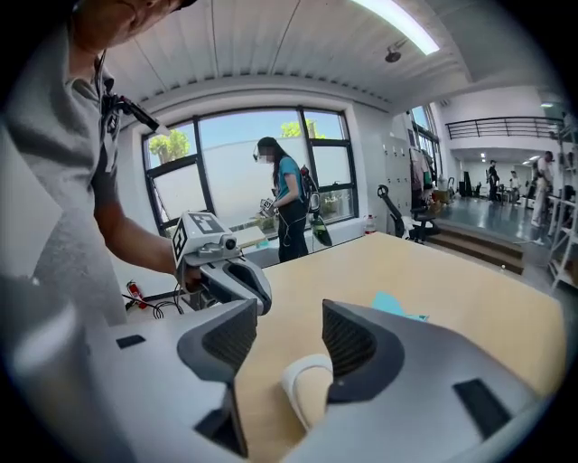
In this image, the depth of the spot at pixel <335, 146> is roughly 2.17 m.
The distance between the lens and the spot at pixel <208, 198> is 1.79 m.
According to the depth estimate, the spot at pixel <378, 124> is 2.00 m from the camera.
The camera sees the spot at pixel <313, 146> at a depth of 2.09 m.
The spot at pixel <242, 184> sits 1.95 m from the camera.
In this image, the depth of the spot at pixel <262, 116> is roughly 1.76 m.
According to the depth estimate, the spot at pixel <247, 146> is 1.83 m from the camera.
